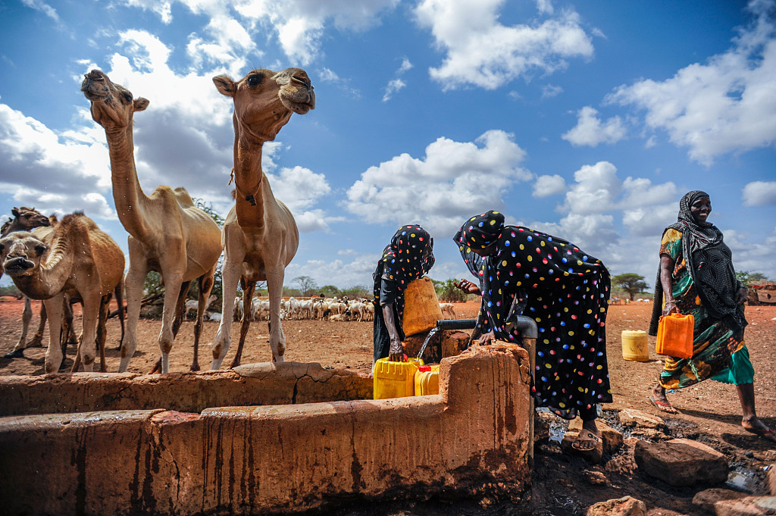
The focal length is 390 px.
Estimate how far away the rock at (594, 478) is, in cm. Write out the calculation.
Edges: (583, 476), (608, 480)
Physical span ≈ 19.2 cm
Span in the image = sqrt((608 - 583)^2 + (480 - 476)^2) = 25 px
Depth = focal length * physical span / span in the image = 390 * 19.2 / 25 = 299.5 cm
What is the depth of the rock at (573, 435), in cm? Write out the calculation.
Edges: (561, 440), (602, 453)
Physical span ≈ 35.5 cm
Span in the image = sqrt((602 - 561)^2 + (453 - 440)^2) = 43 px
Depth = focal length * physical span / span in the image = 390 * 35.5 / 43 = 322.0 cm
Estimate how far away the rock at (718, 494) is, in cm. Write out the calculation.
Edges: (691, 502), (748, 494)
Physical span ≈ 37.0 cm
Span in the image = sqrt((748 - 691)^2 + (502 - 494)^2) = 58 px
Depth = focal length * physical span / span in the image = 390 * 37.0 / 58 = 248.8 cm
